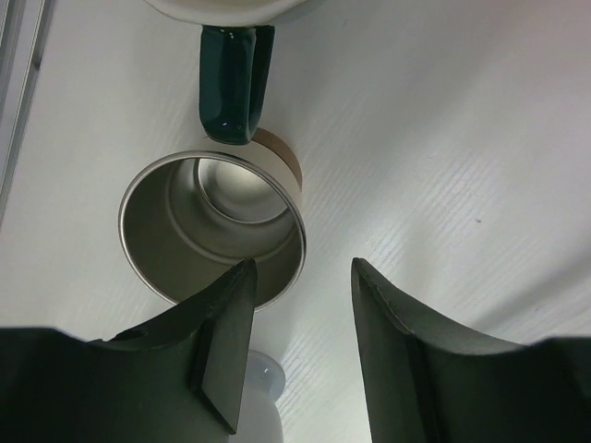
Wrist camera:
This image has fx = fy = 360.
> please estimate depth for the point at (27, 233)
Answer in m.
Depth: 0.248m.
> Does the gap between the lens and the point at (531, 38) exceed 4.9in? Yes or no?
yes
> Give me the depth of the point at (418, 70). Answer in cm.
The depth is 18.8cm.
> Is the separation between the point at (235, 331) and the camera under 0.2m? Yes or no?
yes
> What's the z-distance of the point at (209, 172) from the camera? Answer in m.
Estimated at 0.219m.
